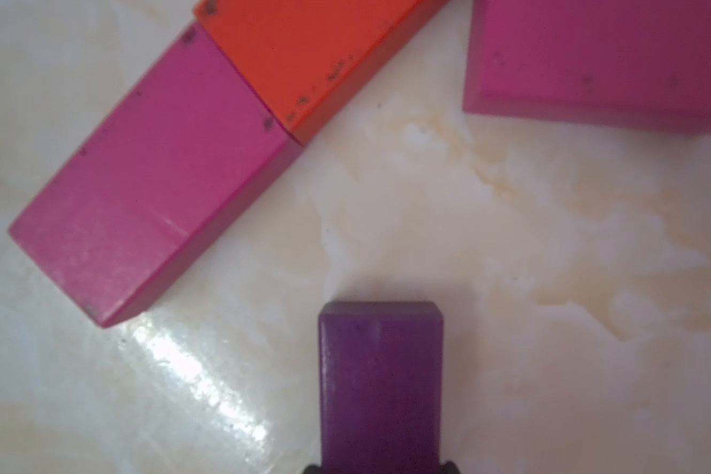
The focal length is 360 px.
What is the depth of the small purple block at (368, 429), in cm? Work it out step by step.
Physical size ≈ 2.7 cm
Edge pixels: (321, 429), (439, 429)
Size in pixels = 439 - 321 = 118 px
Depth = focal length × physical size / size in pixels = 360 × 2.7 / 118 = 8.2 cm
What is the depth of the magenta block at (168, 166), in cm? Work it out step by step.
Physical size ≈ 6.0 cm
Edge pixels: (55, 282), (249, 85)
Size in pixels = √((249 - 55)² + (282 - 85)²) = 276 px
Depth = focal length × physical size / size in pixels = 360 × 6.0 / 276 = 7.8 cm
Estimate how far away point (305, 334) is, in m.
0.097
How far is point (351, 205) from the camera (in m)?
0.091
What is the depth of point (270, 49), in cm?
7.4
